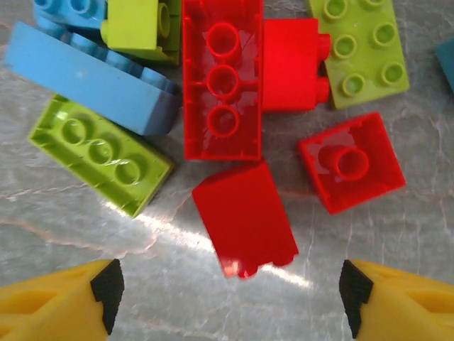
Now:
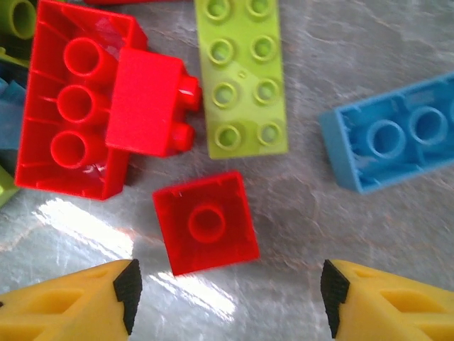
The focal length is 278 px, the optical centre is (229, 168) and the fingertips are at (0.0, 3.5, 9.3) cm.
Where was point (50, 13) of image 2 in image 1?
[189, 8]
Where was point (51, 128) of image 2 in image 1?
[198, 108]
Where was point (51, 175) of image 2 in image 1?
[206, 147]
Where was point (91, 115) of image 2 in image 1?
[236, 88]
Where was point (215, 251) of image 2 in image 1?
[361, 187]
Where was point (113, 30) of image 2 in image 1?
[240, 11]
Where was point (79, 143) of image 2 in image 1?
[229, 114]
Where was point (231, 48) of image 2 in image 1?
[345, 1]
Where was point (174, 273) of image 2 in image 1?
[330, 213]
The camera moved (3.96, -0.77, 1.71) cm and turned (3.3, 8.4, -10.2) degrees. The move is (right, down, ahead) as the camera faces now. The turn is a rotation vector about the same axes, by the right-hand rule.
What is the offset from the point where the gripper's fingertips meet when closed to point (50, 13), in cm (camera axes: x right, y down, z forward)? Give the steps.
Match in image 1: (189, 8)
Lens distortion: small
Without the rotation = (189, 8) rotated by (-3.3, -8.4, 10.2) degrees = (176, 17)
Disparity in x = 176 - 50 = 126 px
Pixels from centre = 176 - 229 = -53 px
Depth = (focal length * move right - pixels from centre * move ahead) / disparity = (278 * 3.96 - (-53) * 1.71) / 126 = (1100.88 - (-90.63)) / 126 = 1191.51 / 126 = 9.5 cm
Right of the camera = (x - centre x) * depth / focal length = (50 - 229) * 9.5 / 278 = -6.1 cm
Down from the camera = (y - centre y) * depth / focal length = (13 - 168) * 9.5 / 278 = -5.3 cm
Offset = (right, down, depth) - fingertips = (-6.1, -5.3, 9.5) - (0.0, 3.5, 9.3) = (-6.1, -8.8, 0.2) cm
Would closing now pinch that exact spot? no
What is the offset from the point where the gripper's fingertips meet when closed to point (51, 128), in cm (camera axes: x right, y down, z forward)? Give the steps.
Match in image 1: (198, 108)
Lens distortion: small
Without the rotation = (198, 108) rotated by (-3.3, -8.4, 10.2) degrees = (167, 115)
Disparity in x = 167 - 51 = 116 px
Pixels from centre = 167 - 229 = -62 px
Depth = (focal length * move right - pixels from centre * move ahead) / disparity = (278 * 3.96 - (-62) * 1.71) / 116 = (1100.88 - (-106.02)) / 116 = 1206.9 / 116 = 10.4 cm
Right of the camera = (x - centre x) * depth / focal length = (51 - 229) * 10.4 / 278 = -6.7 cm
Down from the camera = (y - centre y) * depth / focal length = (128 - 168) * 10.4 / 278 = -1.5 cm
Offset = (right, down, depth) - fingertips = (-6.7, -1.5, 10.4) - (0.0, 3.5, 9.3) = (-6.7, -5.0, 1.1) cm
Would closing now pinch that exact spot? no
